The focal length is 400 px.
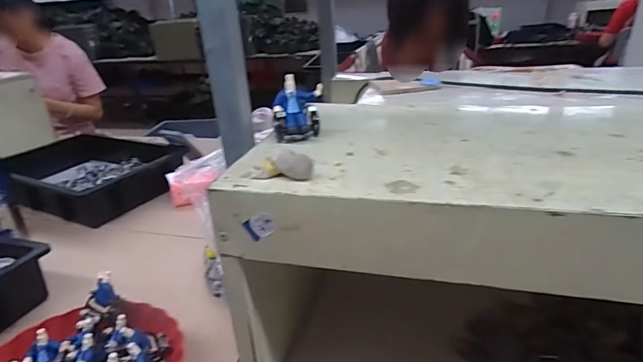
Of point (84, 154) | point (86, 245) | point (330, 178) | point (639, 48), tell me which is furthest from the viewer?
point (639, 48)

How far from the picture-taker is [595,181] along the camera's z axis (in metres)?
0.29

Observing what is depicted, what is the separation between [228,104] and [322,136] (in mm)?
107

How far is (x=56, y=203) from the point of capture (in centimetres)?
87.7

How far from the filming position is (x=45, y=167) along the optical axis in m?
1.26

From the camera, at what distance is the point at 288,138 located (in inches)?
16.65

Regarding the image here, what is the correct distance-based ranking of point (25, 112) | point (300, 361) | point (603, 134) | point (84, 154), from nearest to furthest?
point (603, 134) → point (300, 361) → point (25, 112) → point (84, 154)

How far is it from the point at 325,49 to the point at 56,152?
3.234 feet

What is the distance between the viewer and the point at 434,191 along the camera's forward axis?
11.81 inches

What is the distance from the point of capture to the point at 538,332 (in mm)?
493

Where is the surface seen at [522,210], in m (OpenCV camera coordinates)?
(0.135, 0.020, 0.270)

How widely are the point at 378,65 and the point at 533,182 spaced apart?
3.176ft

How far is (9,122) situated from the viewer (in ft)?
3.52

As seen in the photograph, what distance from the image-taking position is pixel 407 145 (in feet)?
1.28

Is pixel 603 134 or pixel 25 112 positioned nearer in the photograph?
pixel 603 134

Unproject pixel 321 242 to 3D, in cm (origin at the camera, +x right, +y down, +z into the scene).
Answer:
(0.0, 5.0, 32.5)

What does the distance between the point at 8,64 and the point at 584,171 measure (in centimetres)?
191.6

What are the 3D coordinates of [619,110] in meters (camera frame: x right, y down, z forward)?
(0.335, -0.078, 0.459)

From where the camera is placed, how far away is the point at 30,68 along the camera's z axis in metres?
1.55

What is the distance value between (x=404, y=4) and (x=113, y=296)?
0.88 metres

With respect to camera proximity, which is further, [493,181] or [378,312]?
[378,312]

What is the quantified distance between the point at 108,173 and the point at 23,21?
2.770 ft

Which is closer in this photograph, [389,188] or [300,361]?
[389,188]
